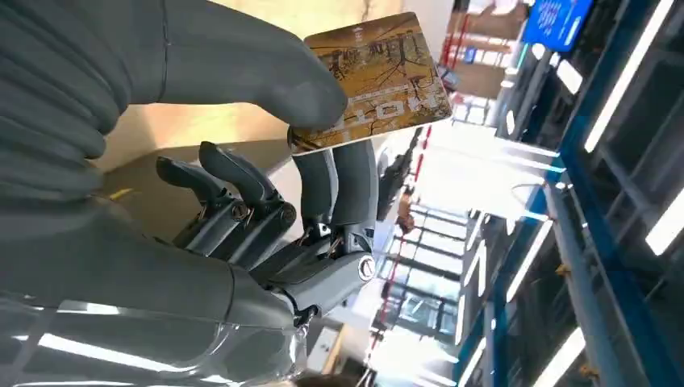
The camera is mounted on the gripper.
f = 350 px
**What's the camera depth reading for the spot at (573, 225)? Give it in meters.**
The depth is 3.07 m.

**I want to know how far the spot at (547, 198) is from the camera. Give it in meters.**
About 3.45 m.

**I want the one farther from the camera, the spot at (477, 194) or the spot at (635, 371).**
The spot at (477, 194).

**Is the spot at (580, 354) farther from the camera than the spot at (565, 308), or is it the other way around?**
The spot at (565, 308), I'd say.

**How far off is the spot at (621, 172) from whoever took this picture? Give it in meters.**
Approximately 2.71 m.

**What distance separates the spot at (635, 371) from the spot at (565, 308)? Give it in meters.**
They're about 0.97 m apart.

